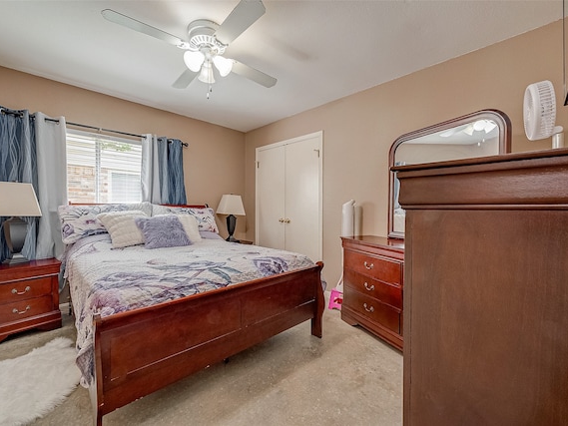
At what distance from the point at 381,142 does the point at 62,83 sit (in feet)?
11.4

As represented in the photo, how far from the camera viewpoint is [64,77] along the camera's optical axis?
8.68 feet

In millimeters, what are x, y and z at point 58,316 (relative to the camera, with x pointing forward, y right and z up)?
(2359, -2059, -947)

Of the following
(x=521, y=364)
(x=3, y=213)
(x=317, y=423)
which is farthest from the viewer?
(x=3, y=213)

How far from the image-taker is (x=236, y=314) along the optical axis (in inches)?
68.4

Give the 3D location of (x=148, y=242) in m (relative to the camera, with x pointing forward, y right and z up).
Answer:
(2.45, -1.28, -0.28)

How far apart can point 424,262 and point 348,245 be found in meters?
2.09

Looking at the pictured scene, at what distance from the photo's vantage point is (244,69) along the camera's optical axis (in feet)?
6.74

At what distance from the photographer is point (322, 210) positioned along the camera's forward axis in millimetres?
3448

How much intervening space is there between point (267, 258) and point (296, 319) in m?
0.56

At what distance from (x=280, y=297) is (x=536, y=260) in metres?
1.75

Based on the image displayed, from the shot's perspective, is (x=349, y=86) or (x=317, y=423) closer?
(x=317, y=423)

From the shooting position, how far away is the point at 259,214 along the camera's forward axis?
4.43 m

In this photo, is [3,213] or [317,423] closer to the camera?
[317,423]

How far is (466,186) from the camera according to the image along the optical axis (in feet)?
1.59

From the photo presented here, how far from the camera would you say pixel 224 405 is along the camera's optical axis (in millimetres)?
1516

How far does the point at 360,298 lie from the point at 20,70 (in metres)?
3.95

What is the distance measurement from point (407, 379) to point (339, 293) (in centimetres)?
267

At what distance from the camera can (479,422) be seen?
1.51 ft

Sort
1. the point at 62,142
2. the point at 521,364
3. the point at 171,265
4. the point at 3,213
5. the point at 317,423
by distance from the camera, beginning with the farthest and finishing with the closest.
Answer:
1. the point at 62,142
2. the point at 3,213
3. the point at 171,265
4. the point at 317,423
5. the point at 521,364

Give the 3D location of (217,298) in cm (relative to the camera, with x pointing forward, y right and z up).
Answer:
(163, -42, -54)

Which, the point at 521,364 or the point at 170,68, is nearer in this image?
the point at 521,364

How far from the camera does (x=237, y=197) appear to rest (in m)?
4.09
